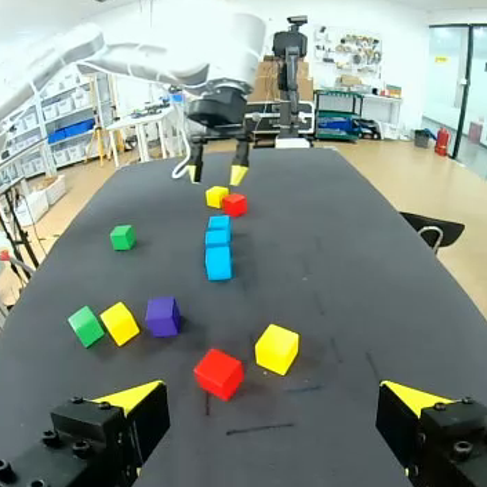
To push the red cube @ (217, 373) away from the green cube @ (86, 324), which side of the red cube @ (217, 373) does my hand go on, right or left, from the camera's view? left
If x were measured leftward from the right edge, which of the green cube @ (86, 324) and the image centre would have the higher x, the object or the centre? the object
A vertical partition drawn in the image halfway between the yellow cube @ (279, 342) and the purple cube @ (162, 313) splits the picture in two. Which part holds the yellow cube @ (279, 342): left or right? right
